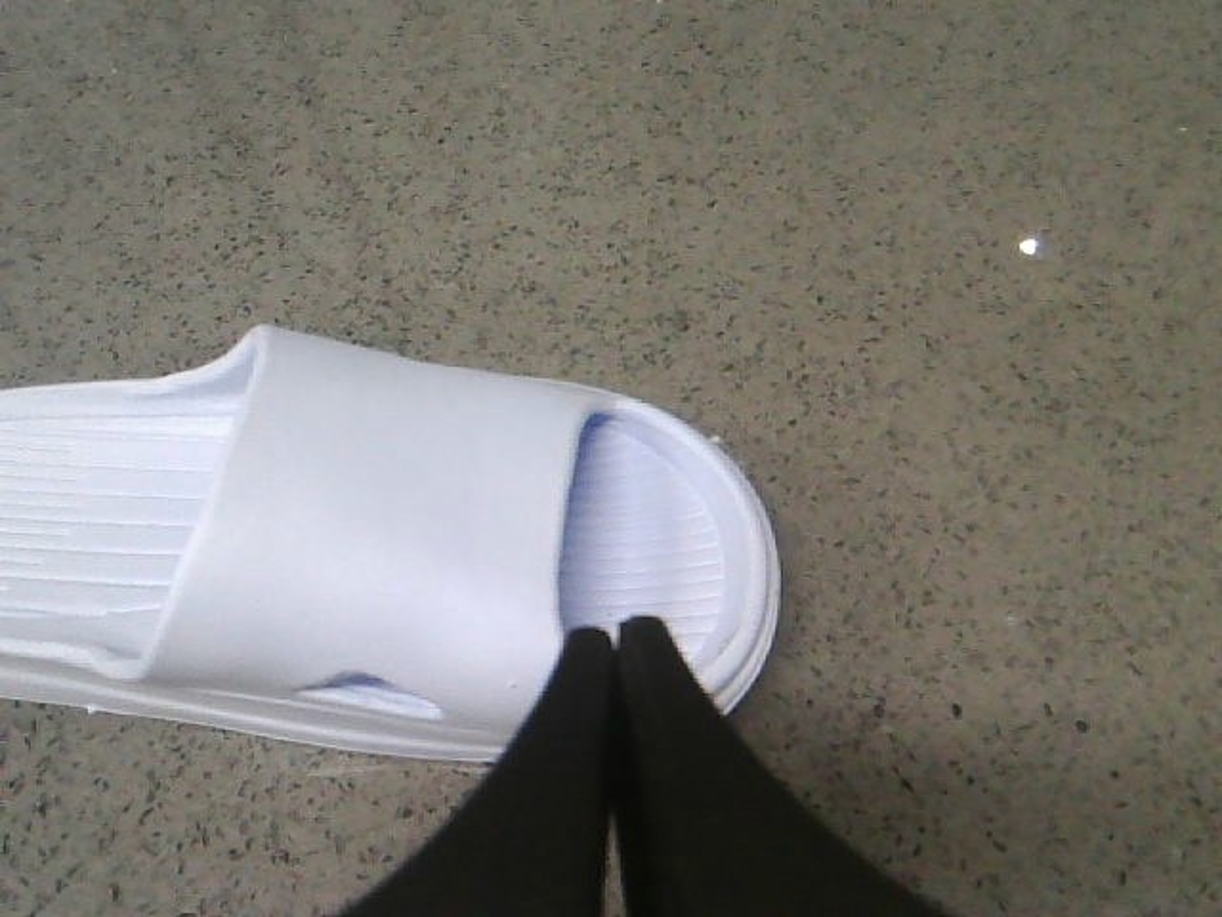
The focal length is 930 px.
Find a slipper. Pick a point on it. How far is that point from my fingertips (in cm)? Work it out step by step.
Where the fingertips would meet: at (623, 692), depth ≈ 11.7 cm
Slipper: at (302, 539), depth ≈ 19.2 cm
Forward = object depth - fingertip depth = 19.2 - 11.7 = 7.5 cm
Right of the fingertips ≈ -6.5 cm
Down from the fingertips ≈ -1.1 cm
Distance = √(forward² + right² + down²) = √(7.5² + (-6.5)² + (-1.1)²) = 10.0 cm
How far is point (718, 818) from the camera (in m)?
0.07
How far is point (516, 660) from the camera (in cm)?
19.0
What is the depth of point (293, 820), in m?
0.21
